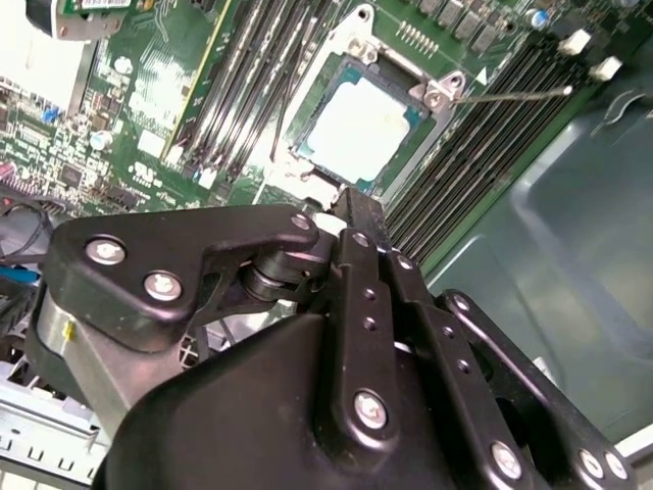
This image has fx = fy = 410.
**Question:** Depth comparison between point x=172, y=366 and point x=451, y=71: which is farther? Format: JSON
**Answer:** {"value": "point x=451, y=71"}

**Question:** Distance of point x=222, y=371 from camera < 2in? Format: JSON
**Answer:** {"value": false}

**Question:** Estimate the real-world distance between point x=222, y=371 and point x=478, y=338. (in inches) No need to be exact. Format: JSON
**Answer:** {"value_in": 3}

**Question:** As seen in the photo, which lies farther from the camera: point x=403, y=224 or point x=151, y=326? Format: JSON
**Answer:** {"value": "point x=403, y=224"}

